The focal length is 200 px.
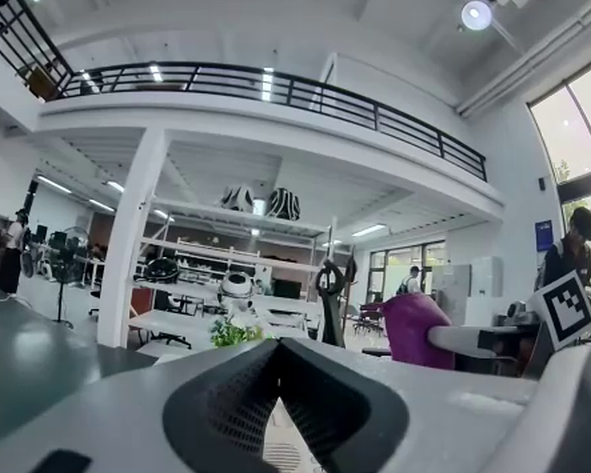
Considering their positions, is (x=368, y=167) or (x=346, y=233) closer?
(x=368, y=167)

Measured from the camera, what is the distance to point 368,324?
476.6cm

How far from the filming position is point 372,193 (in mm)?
3241

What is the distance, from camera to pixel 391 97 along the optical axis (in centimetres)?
295.7

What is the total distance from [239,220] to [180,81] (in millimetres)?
2187

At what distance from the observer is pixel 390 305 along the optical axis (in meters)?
0.258

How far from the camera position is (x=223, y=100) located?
6.002ft

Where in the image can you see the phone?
(291, 452)

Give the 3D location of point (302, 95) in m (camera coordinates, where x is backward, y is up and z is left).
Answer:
(-2.429, 1.936, -0.120)

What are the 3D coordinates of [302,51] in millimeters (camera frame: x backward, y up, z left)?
(-3643, 4233, -238)

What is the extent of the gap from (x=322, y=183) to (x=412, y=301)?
3.027m

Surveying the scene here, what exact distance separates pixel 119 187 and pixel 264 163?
10.193ft

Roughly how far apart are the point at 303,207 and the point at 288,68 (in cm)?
359.2

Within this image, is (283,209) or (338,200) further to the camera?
(338,200)

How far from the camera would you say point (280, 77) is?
2346 millimetres

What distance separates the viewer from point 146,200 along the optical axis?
5.620ft

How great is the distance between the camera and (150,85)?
2027 millimetres

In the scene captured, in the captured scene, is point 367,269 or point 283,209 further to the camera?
point 367,269
